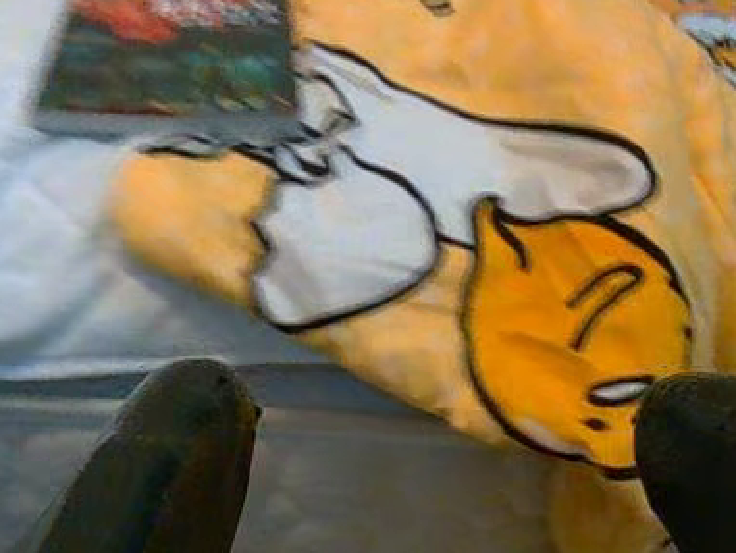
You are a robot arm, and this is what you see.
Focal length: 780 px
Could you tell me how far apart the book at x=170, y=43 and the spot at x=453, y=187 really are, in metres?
0.191
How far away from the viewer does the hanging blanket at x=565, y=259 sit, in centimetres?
36.2
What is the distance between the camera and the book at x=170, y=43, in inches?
18.2
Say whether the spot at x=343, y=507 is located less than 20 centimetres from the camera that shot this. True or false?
false
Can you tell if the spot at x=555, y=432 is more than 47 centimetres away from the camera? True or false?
false
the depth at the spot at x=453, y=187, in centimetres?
40.0
